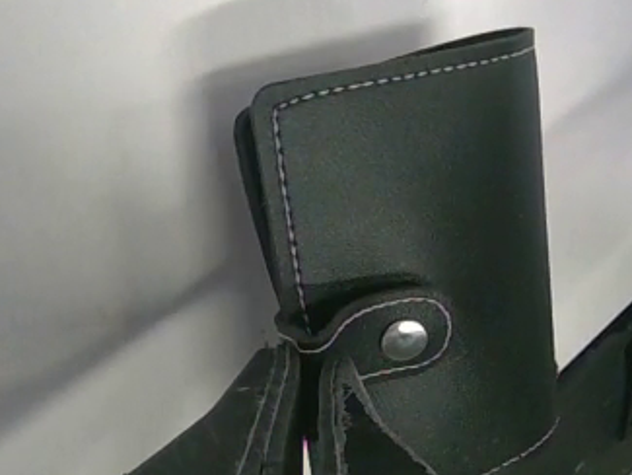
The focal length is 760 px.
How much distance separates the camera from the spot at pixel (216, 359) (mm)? 181
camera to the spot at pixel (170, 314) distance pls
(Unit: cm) 16.6
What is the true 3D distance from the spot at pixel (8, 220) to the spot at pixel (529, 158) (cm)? 10.4
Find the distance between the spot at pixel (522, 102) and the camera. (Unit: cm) 15.7
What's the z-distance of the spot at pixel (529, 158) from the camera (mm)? 162
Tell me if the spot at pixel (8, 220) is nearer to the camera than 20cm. yes
